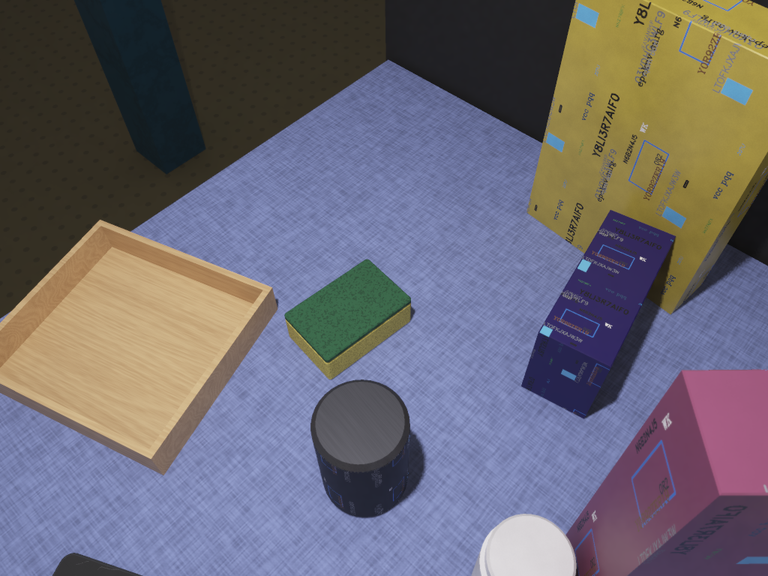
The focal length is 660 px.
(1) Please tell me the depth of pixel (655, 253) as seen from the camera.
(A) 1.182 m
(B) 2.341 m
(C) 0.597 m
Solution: (C)
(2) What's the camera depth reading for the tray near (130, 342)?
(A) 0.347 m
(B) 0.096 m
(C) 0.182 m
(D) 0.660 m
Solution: (D)
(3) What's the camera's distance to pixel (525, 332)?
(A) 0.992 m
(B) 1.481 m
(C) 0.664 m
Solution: (C)
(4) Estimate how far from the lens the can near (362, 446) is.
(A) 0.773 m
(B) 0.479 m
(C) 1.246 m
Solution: (B)
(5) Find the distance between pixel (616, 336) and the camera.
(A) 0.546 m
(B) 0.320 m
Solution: (A)
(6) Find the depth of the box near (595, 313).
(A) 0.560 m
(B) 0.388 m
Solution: (A)
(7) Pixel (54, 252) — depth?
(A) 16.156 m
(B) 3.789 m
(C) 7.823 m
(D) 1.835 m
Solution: (D)
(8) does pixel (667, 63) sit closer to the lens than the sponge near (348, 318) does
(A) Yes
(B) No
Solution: (A)
